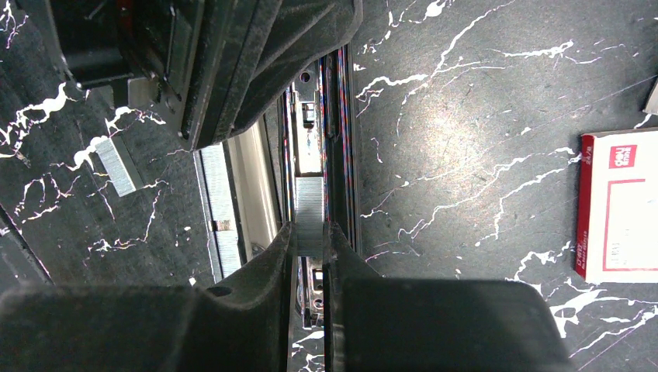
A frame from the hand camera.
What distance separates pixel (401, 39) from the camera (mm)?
154 mm
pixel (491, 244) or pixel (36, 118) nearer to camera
pixel (491, 244)
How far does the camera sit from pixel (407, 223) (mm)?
174 mm
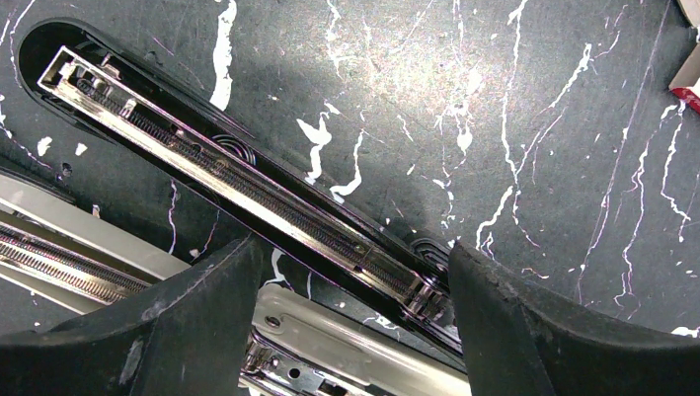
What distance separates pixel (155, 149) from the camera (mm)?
131 mm
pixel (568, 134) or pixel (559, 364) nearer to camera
pixel (559, 364)
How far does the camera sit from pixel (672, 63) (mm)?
166 mm
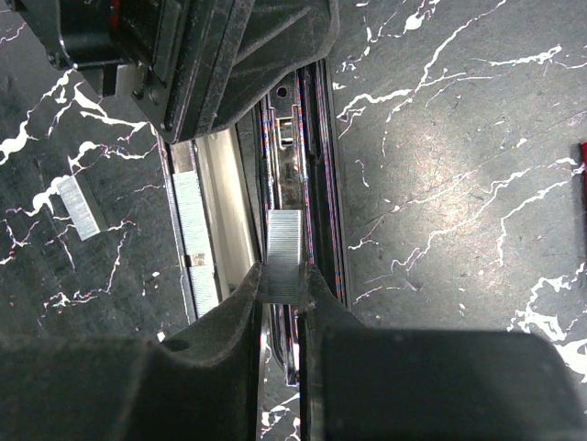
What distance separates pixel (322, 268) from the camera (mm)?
181 mm
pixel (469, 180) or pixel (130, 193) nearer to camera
pixel (469, 180)
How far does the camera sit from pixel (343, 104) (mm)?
179 mm
